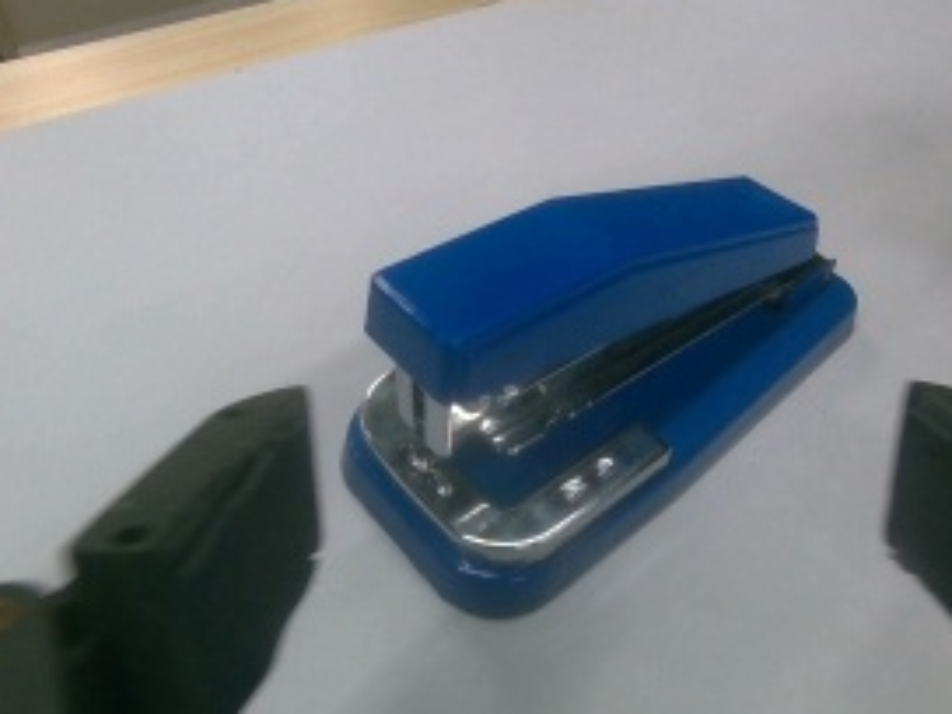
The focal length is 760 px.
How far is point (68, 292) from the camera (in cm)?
19.5
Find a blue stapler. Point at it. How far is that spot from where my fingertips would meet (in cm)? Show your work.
Where the fingertips would meet: pixel (598, 425), depth ≈ 11.2 cm
Blue stapler: pixel (596, 334), depth ≈ 13.4 cm
Forward = object depth - fingertip depth = 13.4 - 11.2 = 2.2 cm
Right of the fingertips ≈ 0.2 cm
Down from the fingertips ≈ -1.5 cm
Straight-line distance = √(forward² + right² + down²) = √(2.2² + 0.2² + (-1.5)²) = 2.7 cm
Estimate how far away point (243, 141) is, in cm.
24.8
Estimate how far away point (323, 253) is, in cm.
21.3
